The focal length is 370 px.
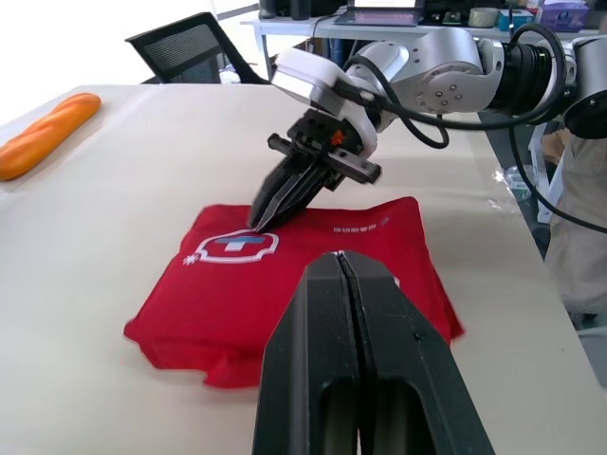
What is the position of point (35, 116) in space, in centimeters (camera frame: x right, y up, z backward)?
(-45.8, 19.0, -62.2)

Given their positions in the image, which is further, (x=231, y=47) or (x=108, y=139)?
(x=231, y=47)

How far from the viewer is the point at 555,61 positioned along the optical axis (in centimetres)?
28.5

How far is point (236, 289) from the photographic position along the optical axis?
24.3 cm

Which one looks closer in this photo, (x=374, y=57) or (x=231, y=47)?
(x=374, y=57)

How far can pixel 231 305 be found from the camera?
0.772ft

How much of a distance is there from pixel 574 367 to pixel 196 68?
1.153 m

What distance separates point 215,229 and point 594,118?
313mm

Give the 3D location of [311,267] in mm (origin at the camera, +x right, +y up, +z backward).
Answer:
(1, -9, -82)

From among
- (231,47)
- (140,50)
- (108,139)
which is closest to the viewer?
(108,139)

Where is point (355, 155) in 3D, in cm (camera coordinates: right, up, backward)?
(3.7, 5.3, -27.5)

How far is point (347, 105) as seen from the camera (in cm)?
26.4

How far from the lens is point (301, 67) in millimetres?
239

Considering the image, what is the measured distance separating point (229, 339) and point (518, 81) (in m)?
0.291

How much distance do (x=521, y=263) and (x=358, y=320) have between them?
300 millimetres

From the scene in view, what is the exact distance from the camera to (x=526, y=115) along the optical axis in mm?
289

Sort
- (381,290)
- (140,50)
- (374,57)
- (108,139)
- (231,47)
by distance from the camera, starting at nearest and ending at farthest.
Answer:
(381,290), (374,57), (108,139), (140,50), (231,47)

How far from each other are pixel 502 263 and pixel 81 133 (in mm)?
615

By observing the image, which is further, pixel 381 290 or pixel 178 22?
pixel 178 22

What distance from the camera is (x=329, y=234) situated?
280 mm

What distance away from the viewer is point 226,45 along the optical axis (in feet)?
3.922

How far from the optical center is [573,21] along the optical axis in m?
1.060

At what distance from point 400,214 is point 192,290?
0.159 meters
